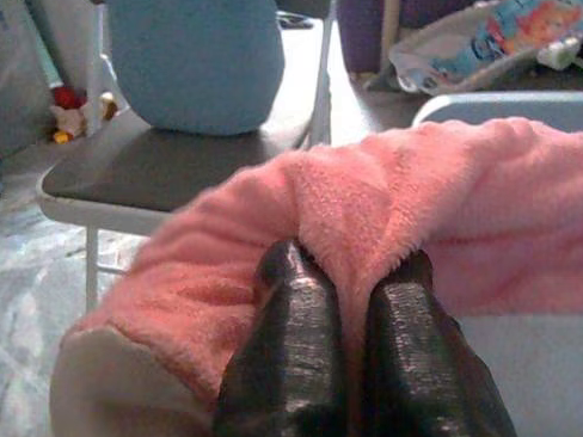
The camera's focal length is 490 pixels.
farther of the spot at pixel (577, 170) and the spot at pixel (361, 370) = the spot at pixel (577, 170)
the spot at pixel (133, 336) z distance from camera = 81 mm
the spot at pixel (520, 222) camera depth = 101 mm
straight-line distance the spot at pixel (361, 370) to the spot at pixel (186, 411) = 31 mm
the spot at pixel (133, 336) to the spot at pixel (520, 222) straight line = 80 mm
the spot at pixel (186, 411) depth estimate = 80 mm
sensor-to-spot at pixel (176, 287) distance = 95 mm
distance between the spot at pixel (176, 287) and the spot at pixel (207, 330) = 15 mm
